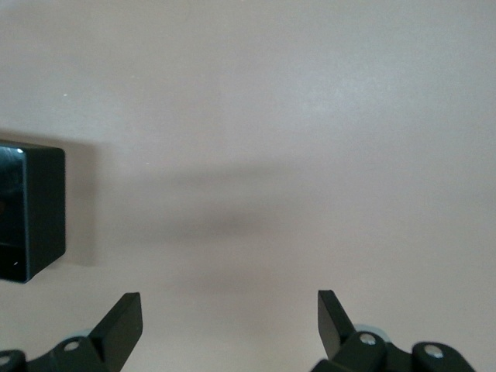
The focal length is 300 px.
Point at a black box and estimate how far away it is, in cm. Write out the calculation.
Position in the image: (32, 168)
Edges: (32, 145), (32, 277)
Apparent size = 277 − 145 = 132 px
Real size ≈ 23.3 cm
Distance from the camera = focal length × real size ÷ apparent size = 300 × 23.3 ÷ 132 = 53.0 cm
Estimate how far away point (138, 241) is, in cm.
59.8
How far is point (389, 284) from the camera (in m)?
0.544
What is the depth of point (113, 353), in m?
0.119
